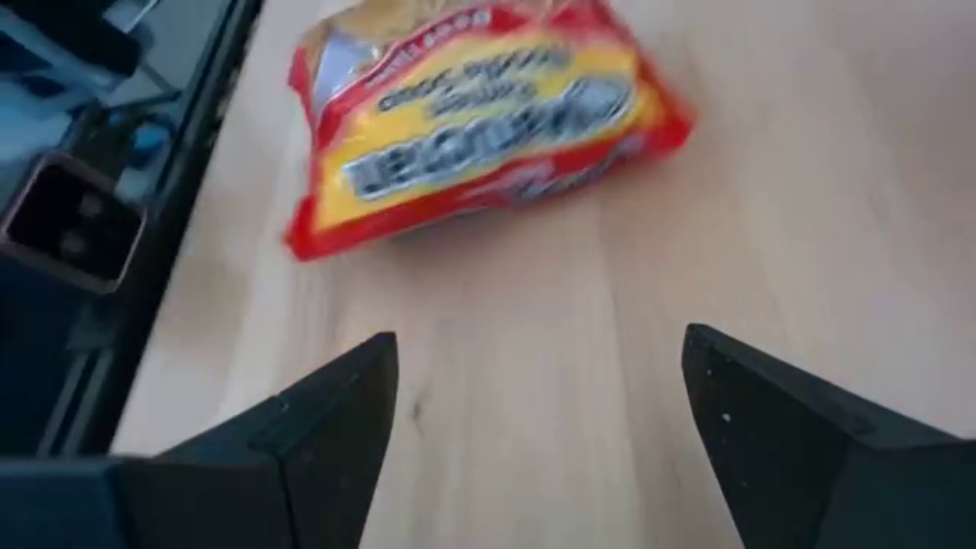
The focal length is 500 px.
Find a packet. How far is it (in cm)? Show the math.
Position in the image: (475, 113)
Edge pixels: (312, 137), (638, 46)
Size in the image = sqrt((638 - 312)^2 + (137 - 46)^2) = 338 px
Real size ≈ 11.6 cm
Distance = focal length * real size / size in the image = 500 * 11.6 / 338 = 17.2 cm
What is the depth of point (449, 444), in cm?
14.6
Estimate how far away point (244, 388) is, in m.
0.175
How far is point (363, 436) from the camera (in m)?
0.085
